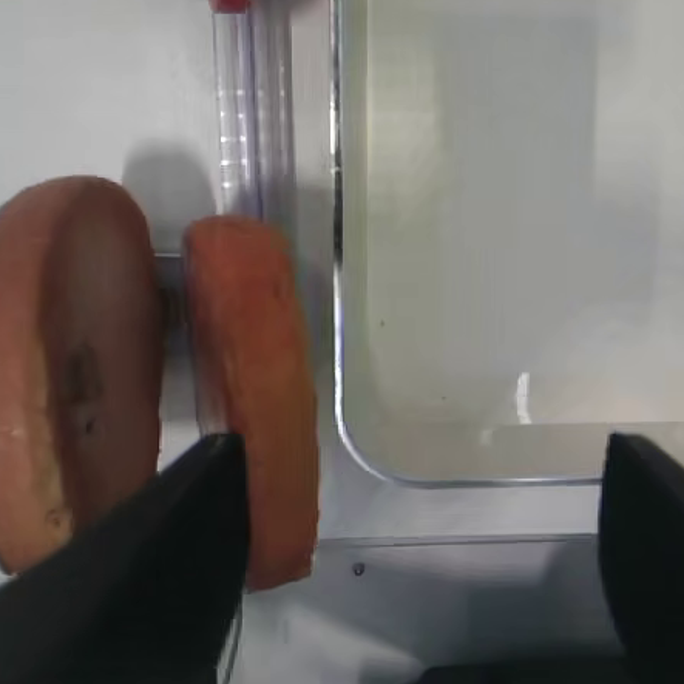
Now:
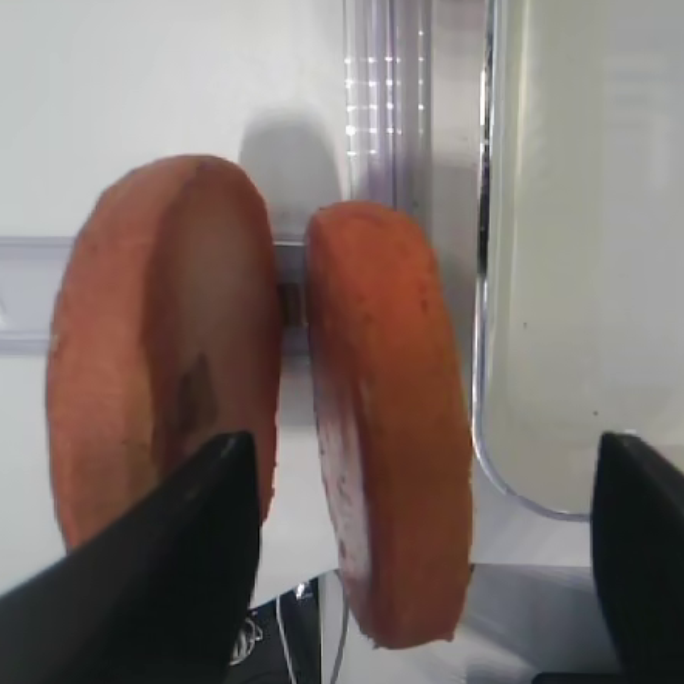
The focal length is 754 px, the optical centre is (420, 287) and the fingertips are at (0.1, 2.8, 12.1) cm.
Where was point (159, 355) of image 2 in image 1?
[53, 337]
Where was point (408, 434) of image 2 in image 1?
[267, 392]
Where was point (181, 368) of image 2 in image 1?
[71, 348]
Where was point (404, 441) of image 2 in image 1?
[263, 398]
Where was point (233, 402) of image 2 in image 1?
[117, 382]
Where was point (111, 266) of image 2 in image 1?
[11, 263]
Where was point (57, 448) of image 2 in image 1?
out of view
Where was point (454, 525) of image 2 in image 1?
[303, 464]
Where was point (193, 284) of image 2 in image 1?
[84, 281]
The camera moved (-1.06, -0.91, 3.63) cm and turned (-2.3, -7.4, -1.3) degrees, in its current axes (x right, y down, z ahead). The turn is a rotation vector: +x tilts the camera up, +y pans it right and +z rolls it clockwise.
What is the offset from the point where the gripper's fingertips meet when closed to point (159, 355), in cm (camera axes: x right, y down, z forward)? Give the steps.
Same point in image 1: (53, 337)
Lens distortion: small
With the camera's turn undone = (53, 337) rotated by (2.3, 7.4, 1.3) degrees = (167, 298)
Parallax in y = 298 - 355 = -57 px
Pixels from centre = 298 - 287 = 11 px
Depth = (focal length · move down - pixels from centre · move ahead) / parallax = (754 · (-0.91) - 11 · 3.63) / (-57) = (-686.14 - 39.93) / (-57) = -726.07 / (-57) = 12.7 cm
Right of the camera = (x - centre x) · depth / focal length = (159 - 420) · 12.7 / 754 = -4.4 cm
Down from the camera = (y - centre y) · depth / focal length = (355 - 287) · 12.7 / 754 = 1.1 cm
From the fingertips = (right, down, depth) - fingertips = (-4.4, 1.1, 12.7) - (0.1, 2.8, 12.1) = (-4.5, -1.7, 0.6) cm
Between the fingers? maybe
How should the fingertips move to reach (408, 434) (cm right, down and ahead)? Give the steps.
Same point in image 1: (267, 392)
Lens distortion: small
With the camera's turn undone = (267, 392) rotated by (2.3, 7.4, 1.3) degrees = (365, 357)
Parallax in y = 357 - 434 = -77 px
Pixels from centre = 357 - 287 = 70 px
Depth = (focal length · move down - pixels from centre · move ahead) / parallax = (754 · (-0.91) - 70 · 3.63) / (-77) = (-686.14 - 254.1) / (-77) = -940.24 / (-77) = 12.2 cm
Right of the camera = (x - centre x) · depth / focal length = (408 - 420) · 12.2 / 754 = -0.2 cm
Down from the camera = (y - centre y) · depth / focal length = (434 - 287) · 12.2 / 754 = 2.4 cm
From the fingertips = (right, down, depth) - fingertips = (-0.2, 2.4, 12.2) - (0.1, 2.8, 12.1) = (-0.3, -0.4, 0.1) cm
Between the fingers? yes
